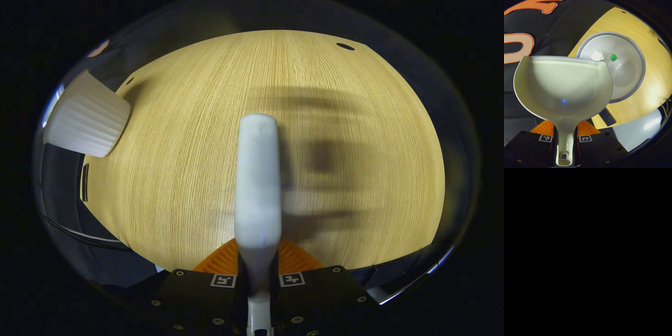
What's the camera's distance to the dustpan at pixel (562, 86)?
A: 0.073 m
B: 0.142 m
B
Note to self: check how much farther the surface at (595, 75) is from the camera than the surface at (520, 88).
A: 0.145 m
B: 0.080 m
C: 0.262 m
B
In terms of distance to the camera, which is greater: the surface at (554, 125) or the surface at (555, 98)?
A: the surface at (555, 98)
B: the surface at (554, 125)
A
Say whether the surface at (583, 127) is located less than 0.048 m from the camera that shot this.
A: No
B: Yes
A
